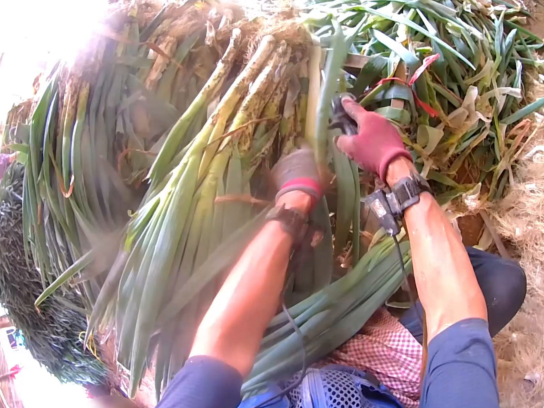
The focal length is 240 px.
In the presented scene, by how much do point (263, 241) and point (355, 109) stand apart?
0.240 meters

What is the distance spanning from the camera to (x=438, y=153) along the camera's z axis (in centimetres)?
58.1

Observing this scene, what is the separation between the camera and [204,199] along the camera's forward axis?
1.192 ft

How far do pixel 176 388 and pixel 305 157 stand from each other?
361 mm

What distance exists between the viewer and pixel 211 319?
0.253 meters

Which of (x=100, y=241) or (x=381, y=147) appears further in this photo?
(x=100, y=241)

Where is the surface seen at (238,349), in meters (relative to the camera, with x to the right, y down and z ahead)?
(-0.038, 0.163, 0.236)

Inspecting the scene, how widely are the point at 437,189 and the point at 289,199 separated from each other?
0.565m

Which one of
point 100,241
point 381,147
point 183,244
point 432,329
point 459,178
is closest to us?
point 432,329

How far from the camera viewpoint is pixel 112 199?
407 mm

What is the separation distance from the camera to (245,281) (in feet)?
0.903

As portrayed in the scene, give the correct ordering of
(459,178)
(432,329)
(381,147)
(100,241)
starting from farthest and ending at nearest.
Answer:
(459,178), (100,241), (381,147), (432,329)

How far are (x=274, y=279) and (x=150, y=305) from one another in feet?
0.690

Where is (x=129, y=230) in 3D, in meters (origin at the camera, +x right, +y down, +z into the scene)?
(-0.233, 0.044, 0.350)

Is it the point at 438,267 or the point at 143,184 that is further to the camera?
the point at 143,184

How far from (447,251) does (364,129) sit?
0.659ft

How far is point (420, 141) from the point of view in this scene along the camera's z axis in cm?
52.7

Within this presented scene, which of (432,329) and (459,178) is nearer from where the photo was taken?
(432,329)

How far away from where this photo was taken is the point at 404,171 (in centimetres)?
27.9

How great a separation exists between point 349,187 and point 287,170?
144 millimetres

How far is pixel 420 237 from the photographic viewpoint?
0.251 metres

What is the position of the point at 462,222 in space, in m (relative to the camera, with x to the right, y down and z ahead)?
(0.617, 0.063, 0.612)

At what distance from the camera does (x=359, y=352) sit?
357 millimetres
